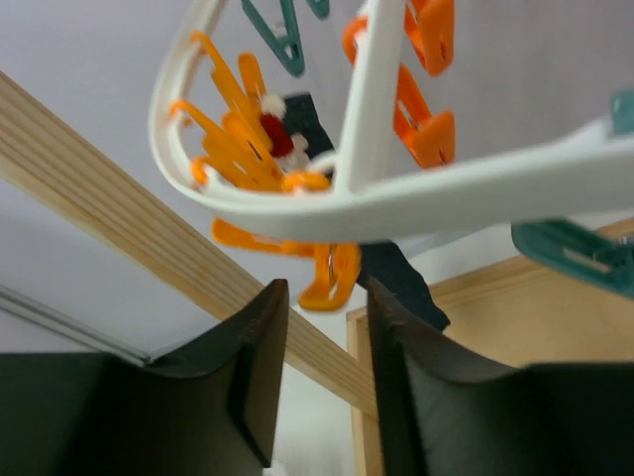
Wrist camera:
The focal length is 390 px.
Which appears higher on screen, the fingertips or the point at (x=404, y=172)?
the point at (x=404, y=172)
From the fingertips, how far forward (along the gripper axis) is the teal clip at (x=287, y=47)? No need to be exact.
7in
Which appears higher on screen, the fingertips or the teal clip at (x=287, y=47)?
the teal clip at (x=287, y=47)
